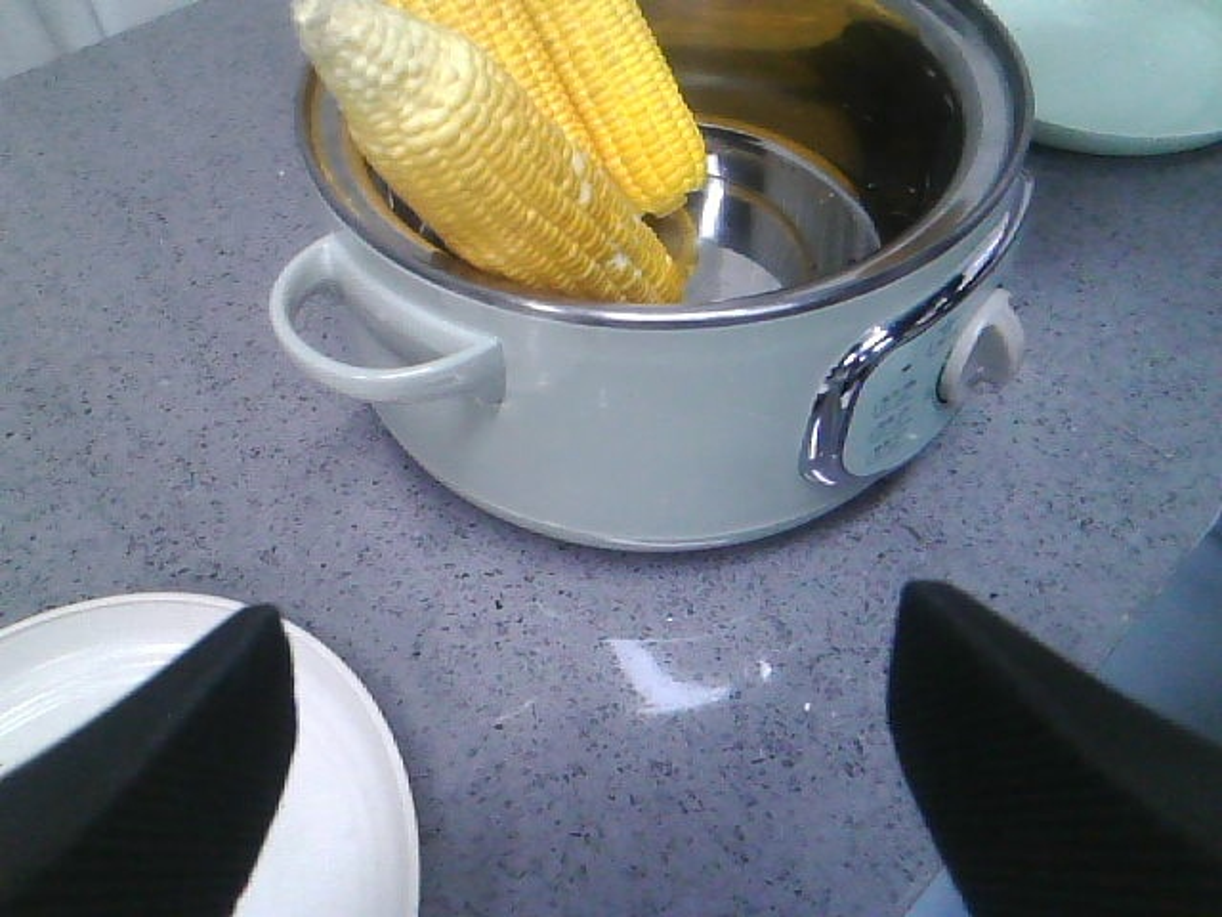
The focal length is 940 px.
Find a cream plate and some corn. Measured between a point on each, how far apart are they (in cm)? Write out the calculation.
Cream plate: pixel (340, 854), depth ≈ 28.0 cm
Corn: pixel (443, 123), depth ≈ 22.0 cm
Gap across the image ≈ 20.2 cm
Depth gap = 28.0 − 22.0 = 6.0 cm
Distance = √(gap across the image² + depth gap²) = √(20.2² + 6.0²) = 21.1 cm
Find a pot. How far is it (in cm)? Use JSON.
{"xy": [715, 419], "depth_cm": 27.0}
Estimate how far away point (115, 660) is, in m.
0.315
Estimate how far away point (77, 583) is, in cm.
35.1
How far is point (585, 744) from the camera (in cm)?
30.9
